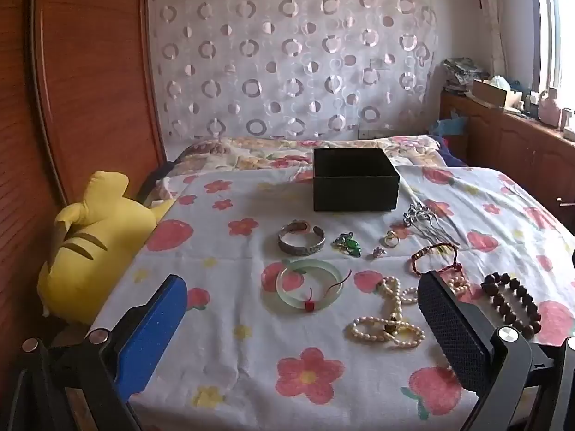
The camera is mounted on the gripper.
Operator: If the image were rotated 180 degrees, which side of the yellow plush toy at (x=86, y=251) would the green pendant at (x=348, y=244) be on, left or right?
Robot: left
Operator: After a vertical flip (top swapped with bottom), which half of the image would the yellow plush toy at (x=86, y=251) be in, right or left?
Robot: left
